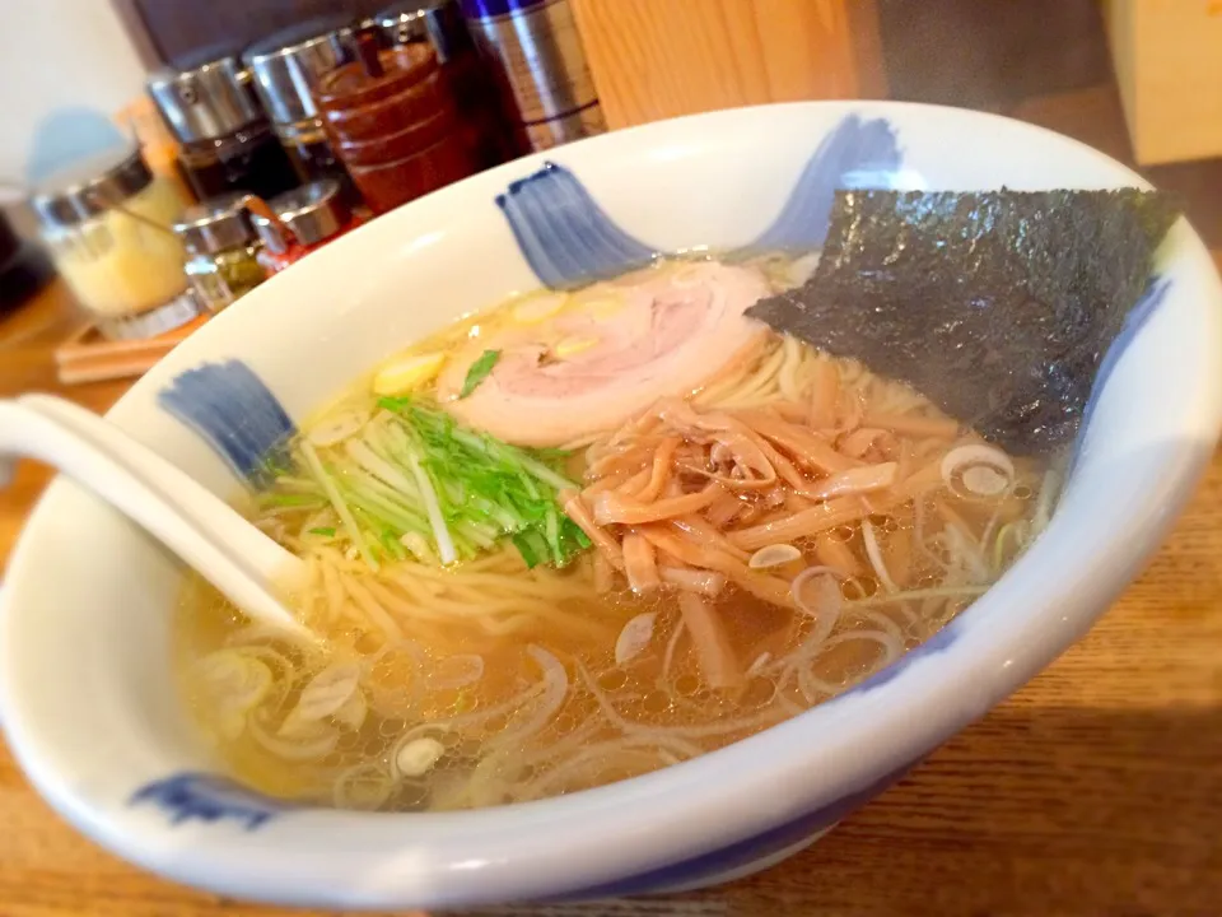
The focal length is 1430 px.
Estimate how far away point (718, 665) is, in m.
0.366
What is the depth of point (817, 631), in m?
0.368
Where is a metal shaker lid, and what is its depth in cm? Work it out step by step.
Location: (92, 186)
Edge pixels: (35, 210), (147, 163)
Apparent size = sqrt((147 - 35)^2 + (210 - 163)^2) = 121 px
Physical size: about 5.2 cm
Depth = focal length * physical size / apparent size = 1430 * 5.2 / 121 = 61.5 cm
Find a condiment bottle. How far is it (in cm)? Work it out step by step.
Location: (119, 242)
Edge pixels: (80, 163), (159, 331)
Apparent size = sqrt((159 - 80)^2 + (331 - 163)^2) = 186 px
Physical size: about 8.1 cm
Depth = focal length * physical size / apparent size = 1430 * 8.1 / 186 = 62.3 cm
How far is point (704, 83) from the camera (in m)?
0.512
